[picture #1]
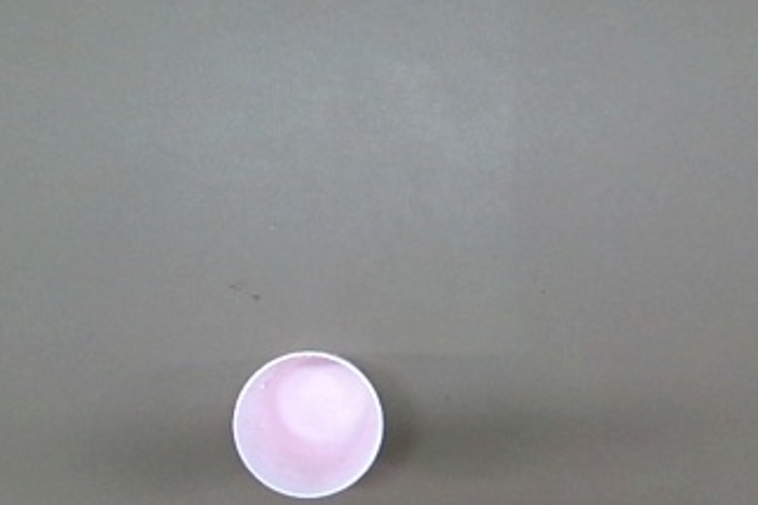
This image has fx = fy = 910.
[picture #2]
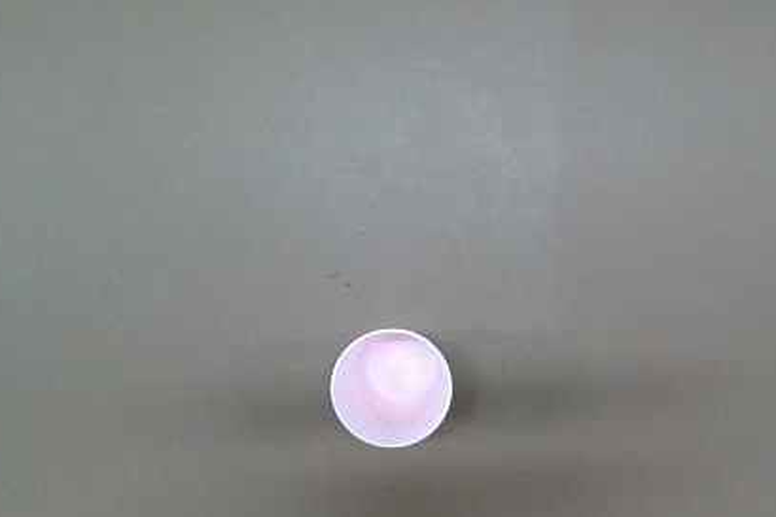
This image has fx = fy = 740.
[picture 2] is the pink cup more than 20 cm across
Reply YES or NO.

NO

